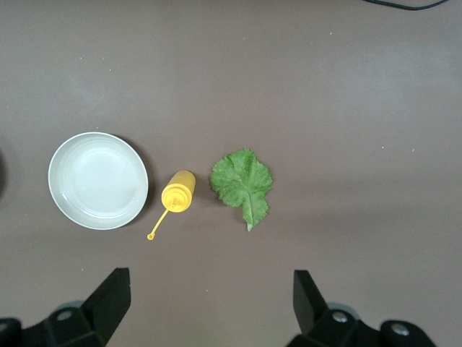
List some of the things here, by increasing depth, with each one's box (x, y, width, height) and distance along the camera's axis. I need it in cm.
- yellow squeeze bottle: [147, 171, 49, 69], 43.4 cm
- green leaf: [209, 148, 63, 83], 55.2 cm
- white plate: [48, 132, 100, 98], 57.1 cm

